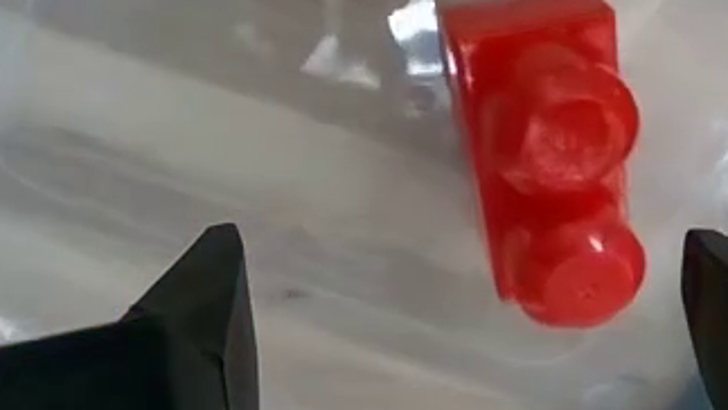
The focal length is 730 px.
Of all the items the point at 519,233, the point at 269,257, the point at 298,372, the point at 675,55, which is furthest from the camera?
the point at 298,372

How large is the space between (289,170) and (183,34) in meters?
0.037

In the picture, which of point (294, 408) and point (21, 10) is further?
point (294, 408)

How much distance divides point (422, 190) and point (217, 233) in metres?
0.080

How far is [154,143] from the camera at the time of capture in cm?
16.6

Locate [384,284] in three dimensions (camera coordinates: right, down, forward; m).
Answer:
(0.006, 0.020, 0.189)

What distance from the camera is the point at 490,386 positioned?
0.209 metres

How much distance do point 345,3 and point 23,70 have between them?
66 millimetres

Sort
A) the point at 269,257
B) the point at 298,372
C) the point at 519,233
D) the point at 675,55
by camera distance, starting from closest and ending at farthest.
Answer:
the point at 519,233
the point at 675,55
the point at 269,257
the point at 298,372

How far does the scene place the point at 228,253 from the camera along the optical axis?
0.094 m

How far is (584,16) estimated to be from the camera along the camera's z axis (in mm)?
129

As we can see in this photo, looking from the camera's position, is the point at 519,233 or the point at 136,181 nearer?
the point at 519,233

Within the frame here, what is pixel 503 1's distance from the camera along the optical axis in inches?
5.81

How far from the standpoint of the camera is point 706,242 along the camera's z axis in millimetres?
94

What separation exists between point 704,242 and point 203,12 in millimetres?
106

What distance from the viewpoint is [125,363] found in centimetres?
5.4

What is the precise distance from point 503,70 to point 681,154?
0.218 ft

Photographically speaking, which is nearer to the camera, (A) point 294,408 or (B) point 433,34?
(B) point 433,34

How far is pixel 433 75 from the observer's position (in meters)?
0.158

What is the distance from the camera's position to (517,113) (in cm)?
12.3

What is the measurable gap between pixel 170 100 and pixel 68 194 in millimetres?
33

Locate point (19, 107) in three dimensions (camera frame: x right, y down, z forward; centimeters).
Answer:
(-7.0, -2.1, 16.1)

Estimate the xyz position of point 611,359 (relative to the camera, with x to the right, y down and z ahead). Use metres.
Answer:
(0.071, 0.044, 0.206)
